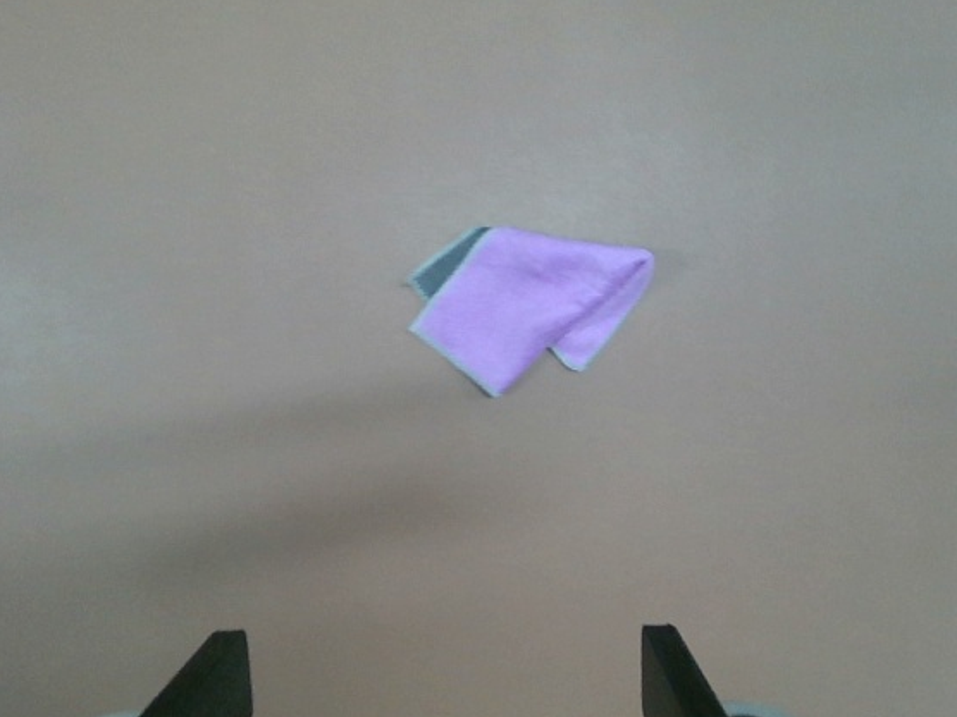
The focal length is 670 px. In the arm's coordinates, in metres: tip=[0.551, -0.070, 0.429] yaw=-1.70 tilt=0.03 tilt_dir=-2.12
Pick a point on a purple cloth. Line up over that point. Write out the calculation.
Purple cloth: pixel (529, 293)
Going straight down, the gripper lands at: (460, 398)
Offset right in the picture ≈ 0.062 m
Offset up in the picture ≈ 0.092 m
Picture right, in the arm's axes = (cos(yaw), sin(yaw)) = (cos(-1.70), sin(-1.70)) = (-0.129, -0.992)
Picture up, in the arm's axes = (-sin(yaw), cos(yaw)) = (0.992, -0.129)
Move = offset right × picture right + offset up × picture up = 0.062 × (-0.129, -0.992) + 0.092 × (0.992, -0.129) = (0.083, -0.073) m
Goal = tip + move = (0.551, -0.070) + (0.083, -0.073) = (0.634, -0.143) m
Distance to move = √(0.083² + (-0.073)²) = 0.111 m
Lined up to begin with (within 0.02 m)? 0.111 ≥ 0.02, so no
